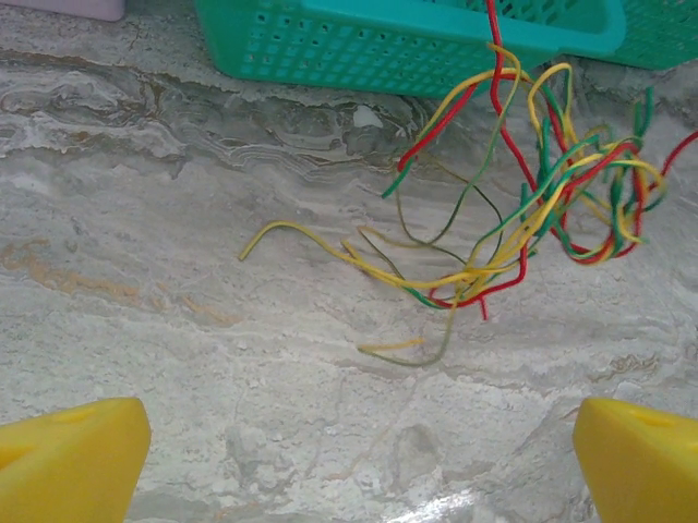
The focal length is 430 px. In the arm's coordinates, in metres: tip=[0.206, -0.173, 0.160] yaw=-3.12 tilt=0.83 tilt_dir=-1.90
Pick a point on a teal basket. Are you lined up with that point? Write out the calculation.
Teal basket: pixel (349, 48)
Going straight down, the gripper lands at: (261, 412)
Gap right in the image ≈ 0.025 m
Gap up in the image ≈ 0.190 m
Image right, in the arm's axes = (cos(yaw), sin(yaw)) = (cos(-3.12), sin(-3.12)) = (-1.000, -0.022)
Image up, in the arm's axes = (-sin(yaw), cos(yaw)) = (0.022, -1.000)
Move = gap right × image right + gap up × image up = 0.025 × (-1.000, -0.022) + 0.190 × (0.022, -1.000) = (-0.021, -0.191) m
New position = tip + move = (0.206, -0.173) + (-0.021, -0.191) = (0.185, -0.364) m
Length of the move = √((-0.021)² + (-0.191)²) = 0.192 m
Lined up (within 0.02 m)? 0.192 ≥ 0.02, so no
